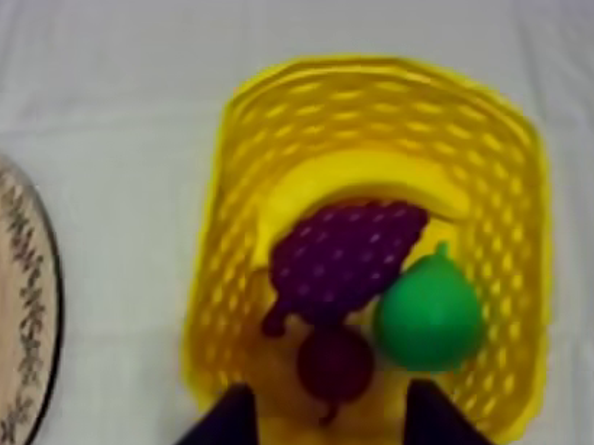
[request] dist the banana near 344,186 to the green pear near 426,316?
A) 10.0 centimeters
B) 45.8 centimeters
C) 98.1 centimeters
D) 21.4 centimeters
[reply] A
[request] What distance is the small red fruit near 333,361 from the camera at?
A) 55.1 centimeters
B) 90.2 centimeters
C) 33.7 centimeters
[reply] C
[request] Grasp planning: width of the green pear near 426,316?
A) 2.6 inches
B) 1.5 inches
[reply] A
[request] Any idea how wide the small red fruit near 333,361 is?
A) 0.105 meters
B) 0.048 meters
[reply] B
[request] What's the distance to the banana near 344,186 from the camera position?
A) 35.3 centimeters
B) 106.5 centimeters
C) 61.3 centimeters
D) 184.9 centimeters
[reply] A
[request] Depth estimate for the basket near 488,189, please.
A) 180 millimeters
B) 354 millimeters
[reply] B
